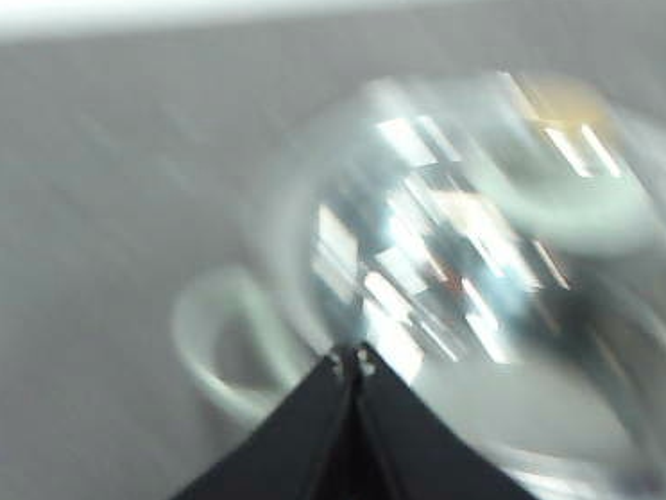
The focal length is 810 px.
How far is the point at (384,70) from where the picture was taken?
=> About 75.1 cm.
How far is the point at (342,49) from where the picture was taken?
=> About 78.0 cm.
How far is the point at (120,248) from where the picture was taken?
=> About 56.0 cm.
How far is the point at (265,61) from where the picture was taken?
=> About 76.0 cm.
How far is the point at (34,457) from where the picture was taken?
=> About 42.9 cm.
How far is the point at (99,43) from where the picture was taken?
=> About 78.3 cm.
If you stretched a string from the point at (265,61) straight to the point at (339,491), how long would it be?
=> Just about 68.5 cm.
